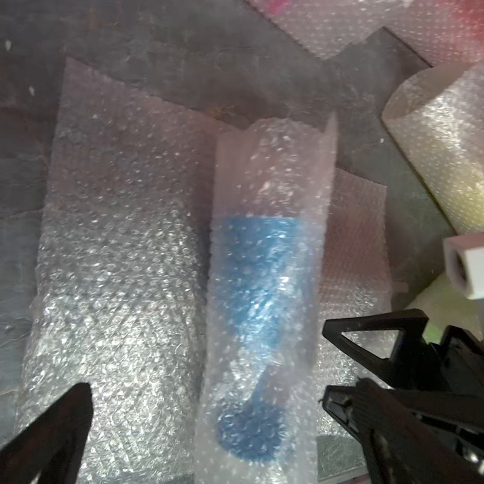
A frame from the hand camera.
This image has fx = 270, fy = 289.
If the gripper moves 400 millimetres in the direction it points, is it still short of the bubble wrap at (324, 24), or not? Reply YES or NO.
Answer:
NO.
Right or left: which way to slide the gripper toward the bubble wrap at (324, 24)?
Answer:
right
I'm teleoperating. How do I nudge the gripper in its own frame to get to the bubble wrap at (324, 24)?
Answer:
100 millimetres to the right, then 145 millimetres up, then 267 millimetres forward.
